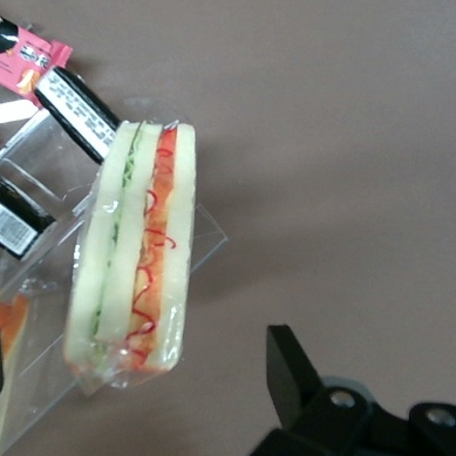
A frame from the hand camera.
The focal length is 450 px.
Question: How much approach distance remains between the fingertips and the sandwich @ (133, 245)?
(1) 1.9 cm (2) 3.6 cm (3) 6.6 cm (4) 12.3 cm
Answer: (3) 6.6 cm

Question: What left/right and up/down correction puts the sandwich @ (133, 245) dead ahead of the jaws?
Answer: Left: 0.7 cm and up: 1.1 cm

